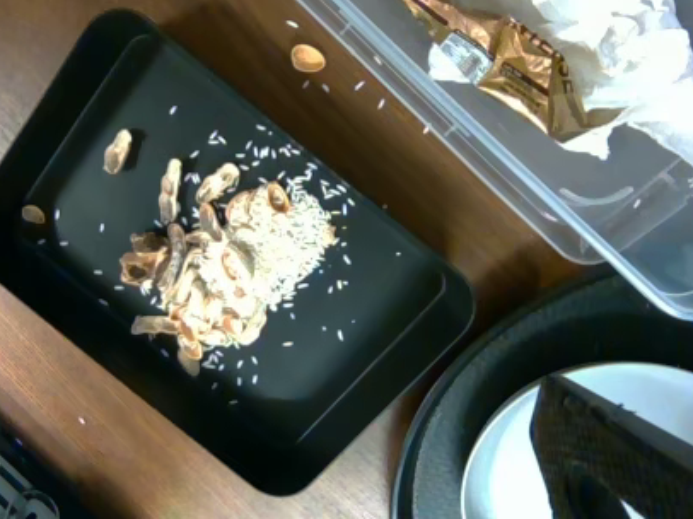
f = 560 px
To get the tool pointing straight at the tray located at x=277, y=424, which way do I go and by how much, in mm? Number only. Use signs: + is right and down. [6, 226]
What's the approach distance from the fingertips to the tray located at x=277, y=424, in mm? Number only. 207
